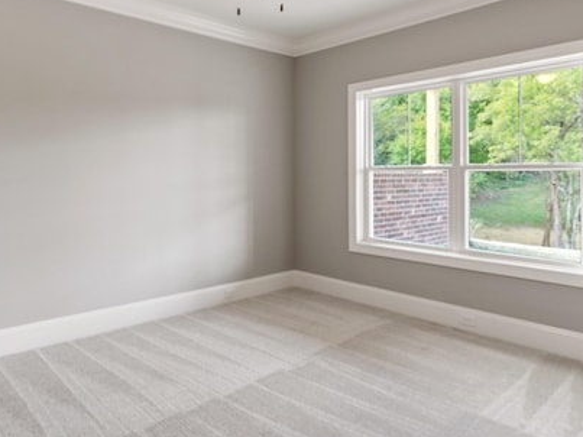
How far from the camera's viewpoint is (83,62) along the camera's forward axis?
327cm

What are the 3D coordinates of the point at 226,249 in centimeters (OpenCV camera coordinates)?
(-69, 32, 453)

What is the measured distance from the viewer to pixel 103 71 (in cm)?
341

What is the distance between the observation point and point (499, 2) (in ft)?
12.1

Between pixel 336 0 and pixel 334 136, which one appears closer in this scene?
pixel 336 0

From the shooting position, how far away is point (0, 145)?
2.87 meters

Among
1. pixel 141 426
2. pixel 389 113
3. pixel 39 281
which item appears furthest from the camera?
pixel 389 113

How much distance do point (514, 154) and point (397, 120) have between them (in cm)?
112

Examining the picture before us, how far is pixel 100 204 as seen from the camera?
3.48m

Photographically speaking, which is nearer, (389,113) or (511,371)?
(511,371)

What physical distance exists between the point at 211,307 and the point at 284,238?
4.18 ft

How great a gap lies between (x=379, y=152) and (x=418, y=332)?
1812 mm

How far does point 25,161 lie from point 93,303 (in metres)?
1.28

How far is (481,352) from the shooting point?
11.7ft

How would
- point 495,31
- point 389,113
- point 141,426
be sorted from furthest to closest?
point 389,113, point 495,31, point 141,426

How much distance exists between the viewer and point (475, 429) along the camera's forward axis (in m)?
2.55

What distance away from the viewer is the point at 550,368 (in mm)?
3362

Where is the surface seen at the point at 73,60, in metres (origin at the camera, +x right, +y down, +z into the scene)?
(-1.75, -1.27, 3.21)

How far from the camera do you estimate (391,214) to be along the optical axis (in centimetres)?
469

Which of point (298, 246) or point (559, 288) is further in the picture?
point (298, 246)

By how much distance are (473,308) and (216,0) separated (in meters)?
3.44

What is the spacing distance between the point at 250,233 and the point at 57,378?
2.48 metres

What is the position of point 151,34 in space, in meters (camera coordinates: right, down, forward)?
(-1.27, -1.68, 3.71)
